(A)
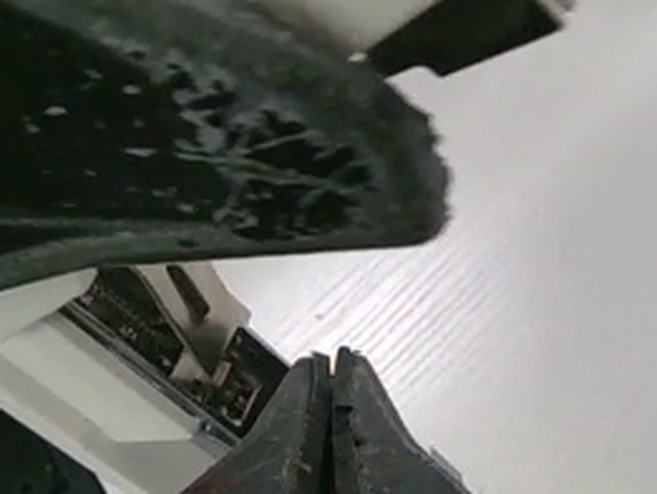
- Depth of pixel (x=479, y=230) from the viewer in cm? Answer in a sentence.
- The depth of pixel (x=479, y=230) is 41.2 cm.
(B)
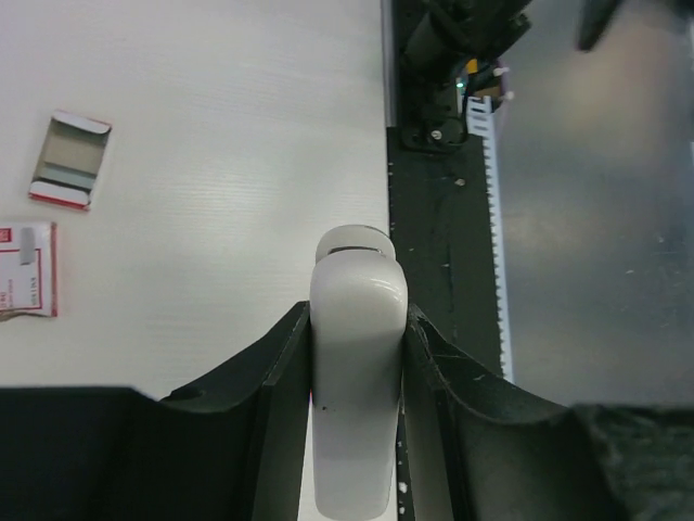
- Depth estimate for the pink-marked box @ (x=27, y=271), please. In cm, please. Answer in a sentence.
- From the lens, the pink-marked box @ (x=27, y=271) is about 28.8 cm away.
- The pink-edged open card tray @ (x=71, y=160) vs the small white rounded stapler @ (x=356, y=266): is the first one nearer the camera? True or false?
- False
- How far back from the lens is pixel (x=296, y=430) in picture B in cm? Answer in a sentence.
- Pixel (x=296, y=430) in picture B has a depth from the camera of 11.0 cm.
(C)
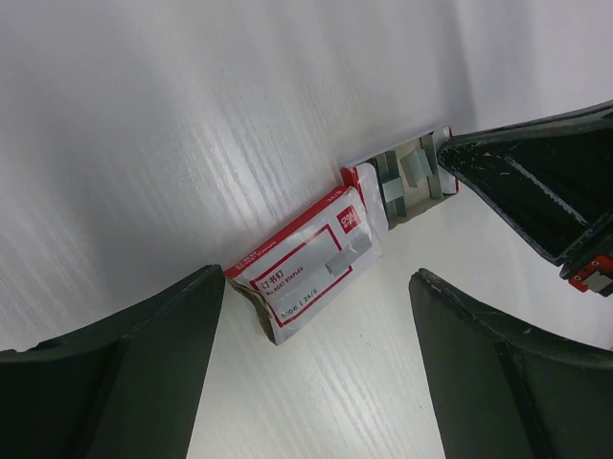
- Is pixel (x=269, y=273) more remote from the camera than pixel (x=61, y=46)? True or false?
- True
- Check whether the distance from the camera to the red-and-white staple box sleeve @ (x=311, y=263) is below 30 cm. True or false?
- True
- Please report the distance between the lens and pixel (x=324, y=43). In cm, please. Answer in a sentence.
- The camera sees pixel (x=324, y=43) at a depth of 16.0 cm.
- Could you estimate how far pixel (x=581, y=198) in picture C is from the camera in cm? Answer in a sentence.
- Relative to the camera, pixel (x=581, y=198) in picture C sits at a depth of 15.9 cm.
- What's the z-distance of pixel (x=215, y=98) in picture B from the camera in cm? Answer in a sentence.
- The distance between the lens and pixel (x=215, y=98) in picture B is 36.3 cm.
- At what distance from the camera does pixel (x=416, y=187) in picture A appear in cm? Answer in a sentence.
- From the lens, pixel (x=416, y=187) in picture A is about 5.9 cm away.
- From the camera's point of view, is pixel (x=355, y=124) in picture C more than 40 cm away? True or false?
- False
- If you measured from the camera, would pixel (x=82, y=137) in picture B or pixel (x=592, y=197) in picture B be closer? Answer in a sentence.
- Of pixel (x=592, y=197) in picture B and pixel (x=82, y=137) in picture B, the one nearer the lens is pixel (x=82, y=137) in picture B.
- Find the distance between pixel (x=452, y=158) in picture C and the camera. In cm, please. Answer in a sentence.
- Pixel (x=452, y=158) in picture C has a depth from the camera of 19.7 cm.
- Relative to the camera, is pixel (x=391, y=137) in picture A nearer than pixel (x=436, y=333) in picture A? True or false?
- True
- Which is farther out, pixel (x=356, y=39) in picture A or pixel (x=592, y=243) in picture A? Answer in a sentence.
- Out of pixel (x=356, y=39) in picture A and pixel (x=592, y=243) in picture A, the one further from the camera is pixel (x=592, y=243) in picture A.
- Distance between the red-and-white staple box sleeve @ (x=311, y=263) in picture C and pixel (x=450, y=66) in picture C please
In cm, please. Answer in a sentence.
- Measured point to point, the red-and-white staple box sleeve @ (x=311, y=263) in picture C and pixel (x=450, y=66) in picture C are 13.4 cm apart.
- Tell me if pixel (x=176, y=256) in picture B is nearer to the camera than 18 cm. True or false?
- False
